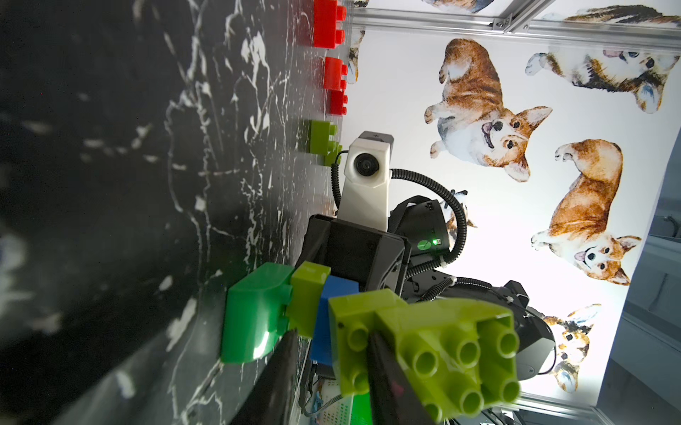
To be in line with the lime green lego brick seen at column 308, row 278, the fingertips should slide 1.3 cm left.
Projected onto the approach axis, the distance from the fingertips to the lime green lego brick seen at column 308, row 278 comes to 3.5 cm.
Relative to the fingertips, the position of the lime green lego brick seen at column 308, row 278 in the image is higher.
